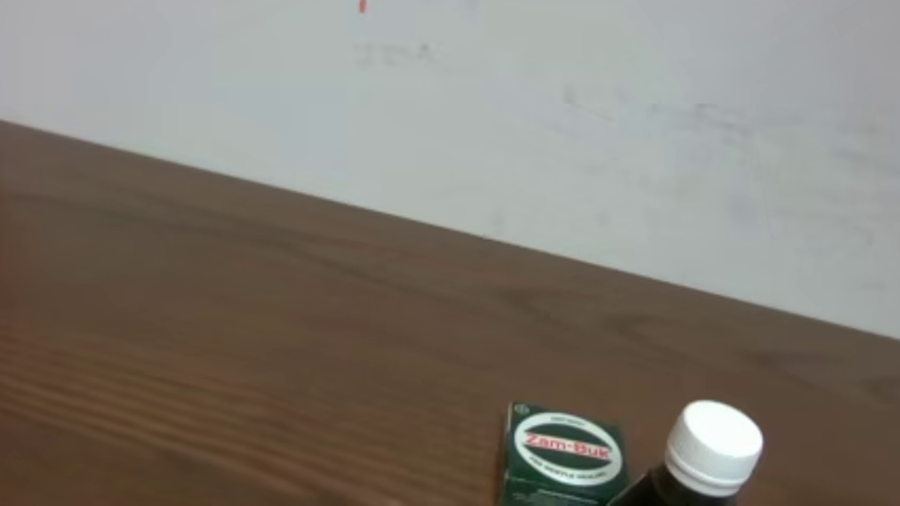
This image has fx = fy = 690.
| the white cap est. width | 0.03 m |
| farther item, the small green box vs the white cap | the small green box |
